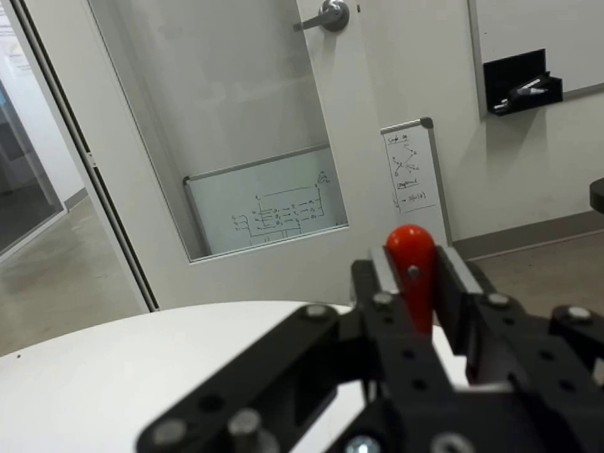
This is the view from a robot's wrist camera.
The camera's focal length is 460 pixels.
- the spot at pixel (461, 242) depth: 6.1 ft.
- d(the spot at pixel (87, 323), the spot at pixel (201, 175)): 3.1 ft.
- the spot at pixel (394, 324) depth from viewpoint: 0.4 ft.
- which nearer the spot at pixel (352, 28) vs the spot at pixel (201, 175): The spot at pixel (352, 28).
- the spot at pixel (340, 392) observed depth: 1.1 ft.
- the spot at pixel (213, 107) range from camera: 5.3 ft.
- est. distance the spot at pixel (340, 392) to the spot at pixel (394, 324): 0.8 ft.
